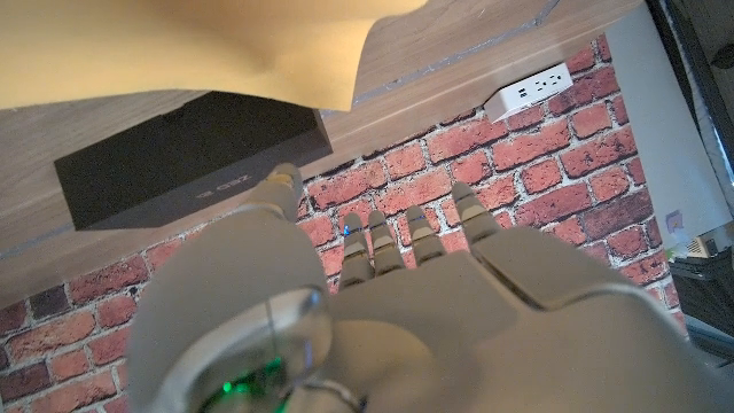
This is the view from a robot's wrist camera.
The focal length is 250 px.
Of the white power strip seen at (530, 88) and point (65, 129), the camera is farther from the white power strip seen at (530, 88).
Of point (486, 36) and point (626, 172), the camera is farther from point (626, 172).
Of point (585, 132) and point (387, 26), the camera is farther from point (585, 132).
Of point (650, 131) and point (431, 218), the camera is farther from point (650, 131).
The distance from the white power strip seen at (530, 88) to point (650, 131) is 125.4 centimeters.
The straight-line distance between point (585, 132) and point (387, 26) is 61.9 centimeters.
